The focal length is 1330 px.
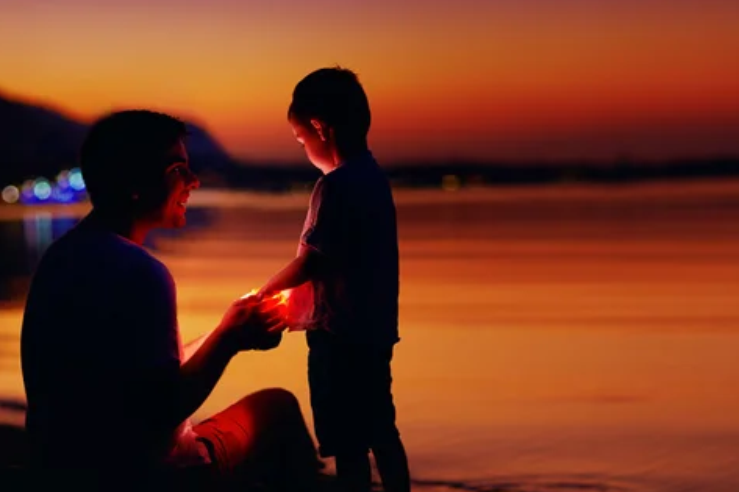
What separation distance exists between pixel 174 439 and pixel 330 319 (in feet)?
3.33

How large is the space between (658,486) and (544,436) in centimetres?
143

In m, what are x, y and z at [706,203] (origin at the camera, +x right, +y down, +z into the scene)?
(17.71, -2.21, 70.27)

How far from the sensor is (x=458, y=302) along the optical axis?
689 inches

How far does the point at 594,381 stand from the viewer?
10.4 metres

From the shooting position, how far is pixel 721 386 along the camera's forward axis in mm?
10104

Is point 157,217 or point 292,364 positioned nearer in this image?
point 157,217

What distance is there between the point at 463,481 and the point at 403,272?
17.1 meters

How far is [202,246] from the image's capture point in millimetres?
35199

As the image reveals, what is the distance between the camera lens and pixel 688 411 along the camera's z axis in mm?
9038

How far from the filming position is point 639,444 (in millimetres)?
7920

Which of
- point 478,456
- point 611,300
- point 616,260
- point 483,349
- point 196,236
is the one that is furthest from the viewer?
point 196,236

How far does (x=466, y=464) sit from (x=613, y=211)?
178ft

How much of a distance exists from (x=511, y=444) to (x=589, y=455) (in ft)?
1.73

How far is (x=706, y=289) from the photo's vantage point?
62.9 ft

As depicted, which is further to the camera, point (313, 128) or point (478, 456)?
point (478, 456)

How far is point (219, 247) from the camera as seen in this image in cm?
3418

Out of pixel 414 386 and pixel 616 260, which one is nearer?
pixel 414 386

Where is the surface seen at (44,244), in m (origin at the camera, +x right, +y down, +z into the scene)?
(-9.10, -0.04, 37.10)

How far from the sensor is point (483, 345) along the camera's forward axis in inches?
501

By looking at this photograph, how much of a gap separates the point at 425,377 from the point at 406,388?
64 centimetres

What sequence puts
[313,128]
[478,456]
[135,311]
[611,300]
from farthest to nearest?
1. [611,300]
2. [478,456]
3. [313,128]
4. [135,311]

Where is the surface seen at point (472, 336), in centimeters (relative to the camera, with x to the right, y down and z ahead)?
(104, 92, 1346)
